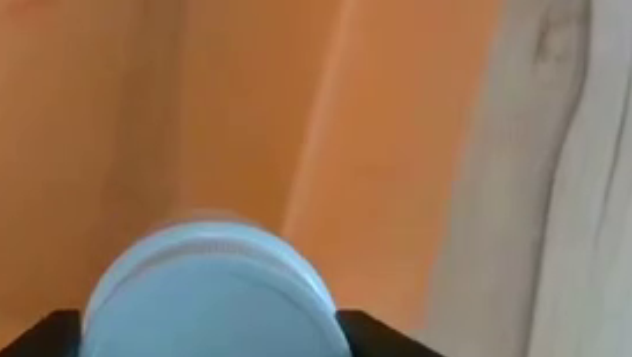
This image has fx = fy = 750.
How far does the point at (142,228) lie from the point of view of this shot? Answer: Approximately 7.1 in
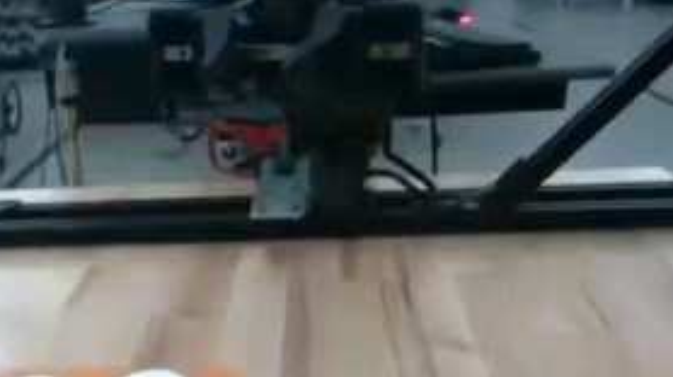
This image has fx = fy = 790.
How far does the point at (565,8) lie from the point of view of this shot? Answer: Approximately 179.9 in
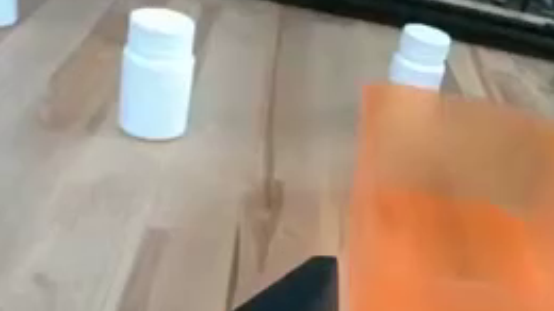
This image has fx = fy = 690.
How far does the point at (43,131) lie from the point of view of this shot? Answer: Approximately 17.1 in
